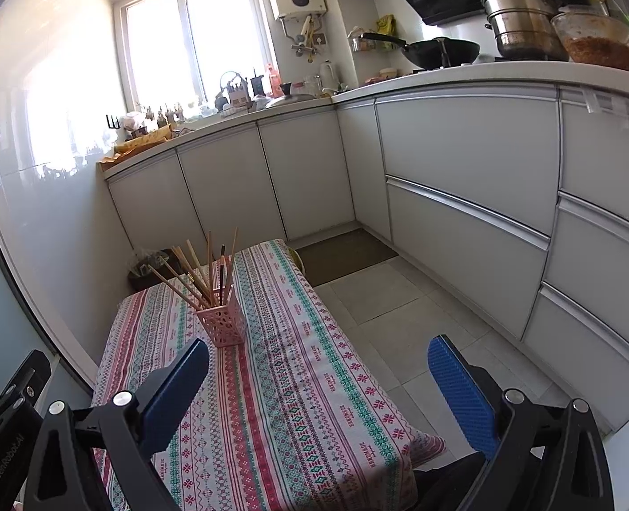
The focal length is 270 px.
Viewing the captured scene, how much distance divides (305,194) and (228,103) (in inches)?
33.12

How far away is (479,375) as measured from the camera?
0.244ft

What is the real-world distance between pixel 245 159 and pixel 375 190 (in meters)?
0.616

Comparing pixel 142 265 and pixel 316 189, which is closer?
pixel 142 265

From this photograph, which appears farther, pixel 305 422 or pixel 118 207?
pixel 118 207

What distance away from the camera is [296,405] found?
1.217ft

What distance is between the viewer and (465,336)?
757 millimetres

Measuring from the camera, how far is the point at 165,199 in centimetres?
115.5

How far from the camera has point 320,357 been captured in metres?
0.449

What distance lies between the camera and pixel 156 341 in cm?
56.9

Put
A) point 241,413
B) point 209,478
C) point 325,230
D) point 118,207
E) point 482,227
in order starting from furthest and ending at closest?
point 325,230 → point 118,207 → point 482,227 → point 241,413 → point 209,478

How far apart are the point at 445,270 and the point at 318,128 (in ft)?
2.912

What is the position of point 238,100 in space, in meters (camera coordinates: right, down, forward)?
(-0.483, -0.990, 1.499)

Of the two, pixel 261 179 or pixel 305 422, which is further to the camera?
pixel 261 179

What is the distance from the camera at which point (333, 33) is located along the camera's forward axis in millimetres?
1363

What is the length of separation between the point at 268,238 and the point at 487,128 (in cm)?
113.8

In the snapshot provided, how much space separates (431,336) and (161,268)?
107.2 cm

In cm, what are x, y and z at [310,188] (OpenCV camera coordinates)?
(-2.2, -34.1, 137.2)

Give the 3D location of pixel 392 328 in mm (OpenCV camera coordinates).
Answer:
(262, 244, 876)

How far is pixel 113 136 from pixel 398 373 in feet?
5.858

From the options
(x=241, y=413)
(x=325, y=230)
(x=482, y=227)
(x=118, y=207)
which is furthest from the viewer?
(x=325, y=230)

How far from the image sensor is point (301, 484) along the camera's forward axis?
0.254 meters

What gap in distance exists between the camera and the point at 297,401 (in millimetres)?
379
